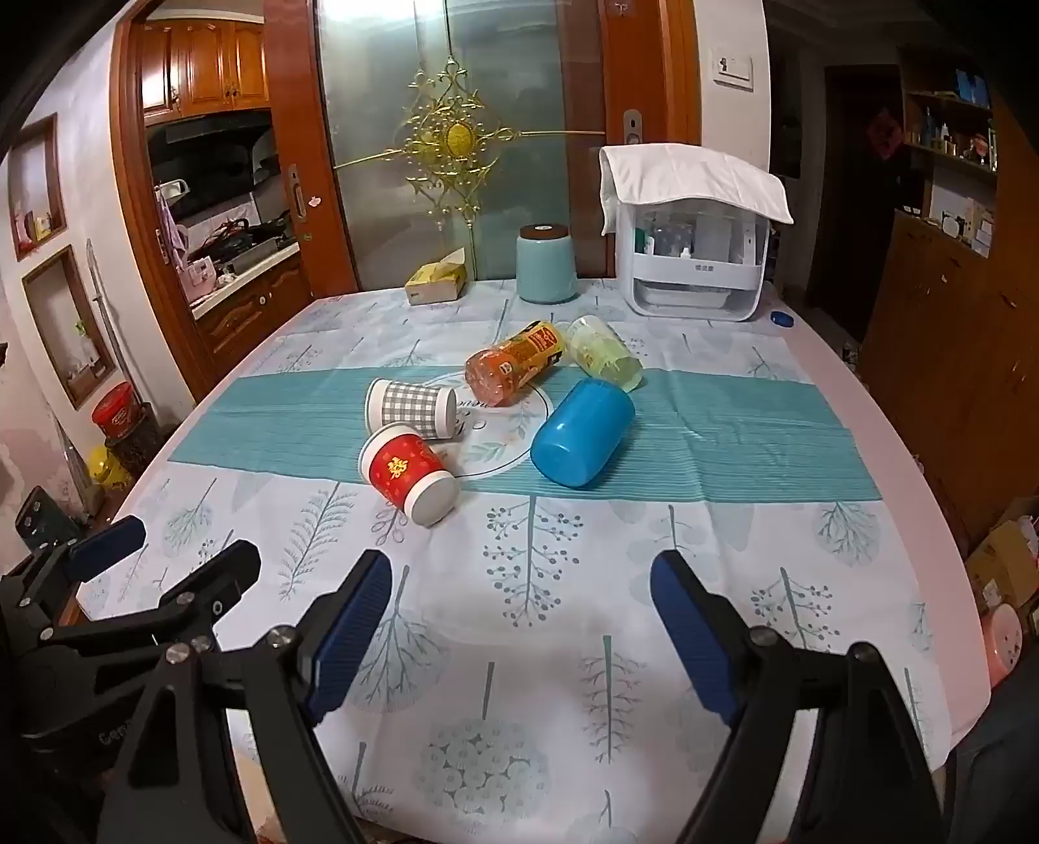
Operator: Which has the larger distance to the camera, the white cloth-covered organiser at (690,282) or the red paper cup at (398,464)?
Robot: the white cloth-covered organiser
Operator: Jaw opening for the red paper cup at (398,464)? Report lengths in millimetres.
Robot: 58 millimeters
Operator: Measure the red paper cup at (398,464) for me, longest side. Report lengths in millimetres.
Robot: 97 millimeters
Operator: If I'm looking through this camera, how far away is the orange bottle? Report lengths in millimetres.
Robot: 432 millimeters
